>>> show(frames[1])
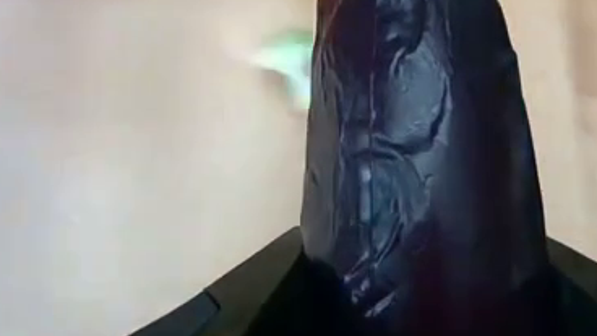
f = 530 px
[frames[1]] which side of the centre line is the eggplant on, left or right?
right
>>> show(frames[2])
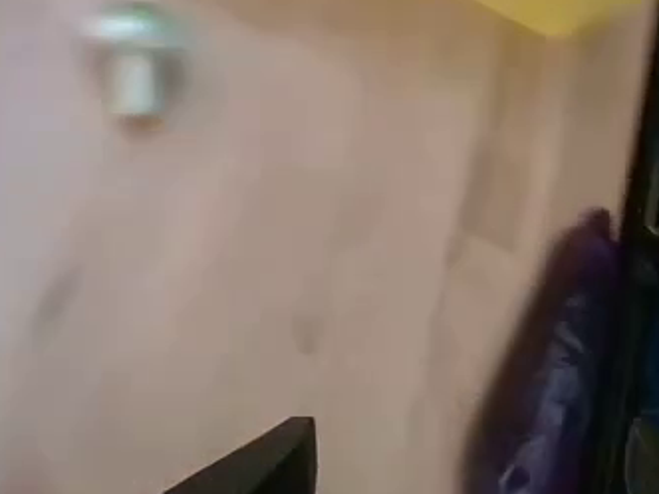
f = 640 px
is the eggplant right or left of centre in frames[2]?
right
